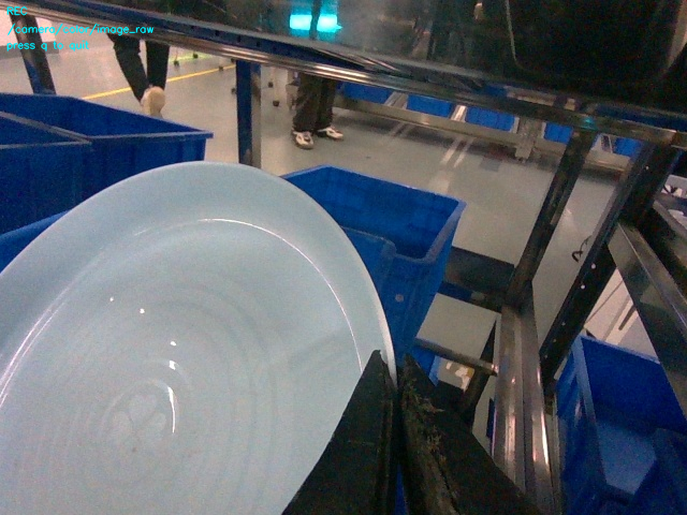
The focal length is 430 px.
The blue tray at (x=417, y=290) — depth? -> The depth is 0.559 metres.
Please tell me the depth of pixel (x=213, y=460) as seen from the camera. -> Approximately 0.123 metres.
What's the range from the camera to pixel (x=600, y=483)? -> It's about 0.681 metres away.
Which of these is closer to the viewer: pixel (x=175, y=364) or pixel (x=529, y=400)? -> Pixel (x=175, y=364), I think.
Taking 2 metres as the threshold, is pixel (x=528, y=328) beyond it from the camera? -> nope
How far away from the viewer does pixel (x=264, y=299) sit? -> About 0.141 metres.
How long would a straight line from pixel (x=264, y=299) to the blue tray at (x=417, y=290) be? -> I'd say 0.434 metres.
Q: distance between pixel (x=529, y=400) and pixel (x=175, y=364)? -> Close to 0.586 metres.
